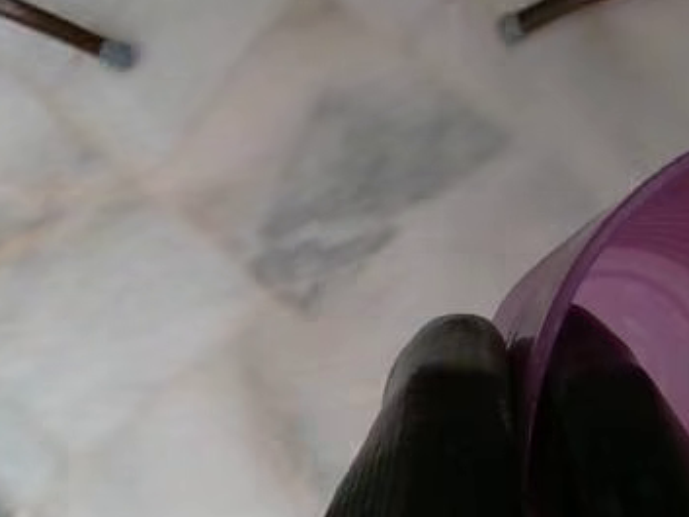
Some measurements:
the depth at the marble floor at (114, 248)? No need to be exact. Use a full sentence. The range from the camera to the marble floor at (114, 248) is 807 millimetres.
Quick one: depth of the spot at (307, 153)? No need to be exact. Use a full sentence. The distance from the camera to the spot at (307, 153) is 778 millimetres.
the depth at the spot at (645, 30)? No need to be exact. Use a full sentence. The spot at (645, 30) has a depth from the camera of 751 millimetres.
What is the depth value of the spot at (34, 240)? No need to be exact. Use a full sentence. The range from the camera to the spot at (34, 240) is 829 millimetres.
From this vantage point, how far off is the spot at (278, 108)? No need to be exact. Use a full sentence. The camera sees the spot at (278, 108) at a depth of 799 millimetres.
How far from the camera would you say the spot at (282, 235) is? No need to be exact. Use a full sentence. Relative to the camera, the spot at (282, 235) sits at a depth of 760 millimetres.
Please estimate how far the marble floor at (114, 248) lies from the spot at (645, 30). No need to be exact. Use a full sentence. From the marble floor at (114, 248) to the spot at (645, 30) it is 564 millimetres.
